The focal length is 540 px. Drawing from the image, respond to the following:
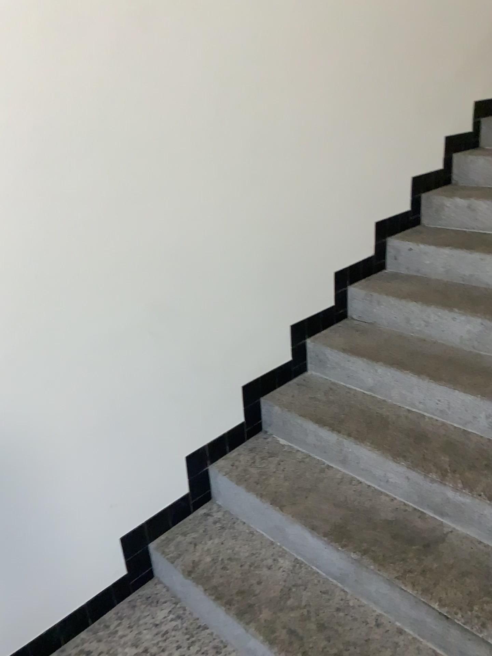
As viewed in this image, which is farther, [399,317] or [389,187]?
[389,187]

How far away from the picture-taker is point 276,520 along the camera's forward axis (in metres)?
1.82

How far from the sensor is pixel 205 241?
180 cm

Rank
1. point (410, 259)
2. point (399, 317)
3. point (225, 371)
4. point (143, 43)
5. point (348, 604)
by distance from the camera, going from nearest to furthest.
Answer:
point (143, 43), point (348, 604), point (225, 371), point (399, 317), point (410, 259)

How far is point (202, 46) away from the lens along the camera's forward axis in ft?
5.31

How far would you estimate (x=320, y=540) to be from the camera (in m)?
1.69

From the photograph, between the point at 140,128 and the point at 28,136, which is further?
the point at 140,128

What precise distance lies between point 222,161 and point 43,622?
1552 mm

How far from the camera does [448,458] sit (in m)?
1.73

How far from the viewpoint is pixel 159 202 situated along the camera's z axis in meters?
1.63

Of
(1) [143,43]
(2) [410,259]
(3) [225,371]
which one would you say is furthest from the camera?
(2) [410,259]

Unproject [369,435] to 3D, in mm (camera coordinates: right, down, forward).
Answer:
(432, 400, 1896)

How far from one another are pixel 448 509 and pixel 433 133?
1.85 meters

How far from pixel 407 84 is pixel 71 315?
1.84 metres

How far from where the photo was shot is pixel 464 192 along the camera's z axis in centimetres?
264

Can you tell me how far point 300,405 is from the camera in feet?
6.94

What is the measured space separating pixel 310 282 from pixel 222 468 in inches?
32.6

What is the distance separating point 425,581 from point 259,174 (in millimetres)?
1368

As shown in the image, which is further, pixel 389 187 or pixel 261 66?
pixel 389 187

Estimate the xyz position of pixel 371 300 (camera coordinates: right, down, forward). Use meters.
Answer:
(0.55, -0.09, 2.35)

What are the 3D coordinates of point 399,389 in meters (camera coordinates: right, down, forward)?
(0.58, 0.26, 2.04)

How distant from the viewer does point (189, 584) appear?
1766 millimetres

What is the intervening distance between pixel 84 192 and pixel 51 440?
70 centimetres
